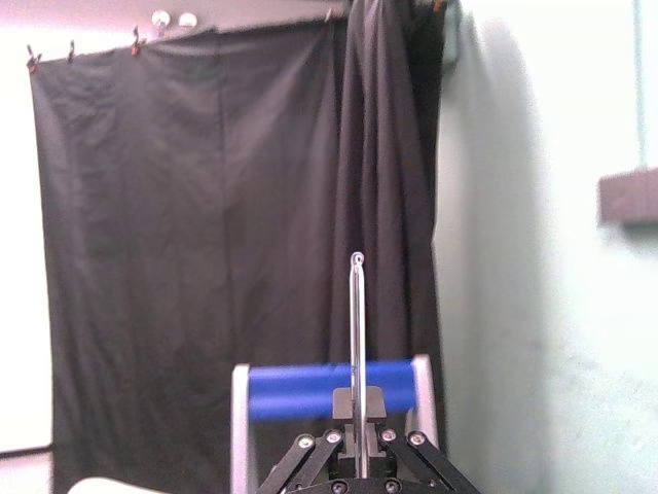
In this picture, how far from the camera is the pale green wall seen at column 555, row 309 (mm)?
Answer:
903 mm.
What is the distance between the camera and the black curtain seen at column 205, row 257 (mm)?
Answer:
1341 mm.
What's the z-distance of the blue horizontal bar seen at column 297, row 389 from the camera (mm)?
Answer:
611 mm.
camera to point column 628, row 177 distance pls
Answer in mm.
Answer:
671 mm.
From where the camera stands, is point column 63, row 327 or point column 515, row 169 closer?
Answer:
Point column 515, row 169.
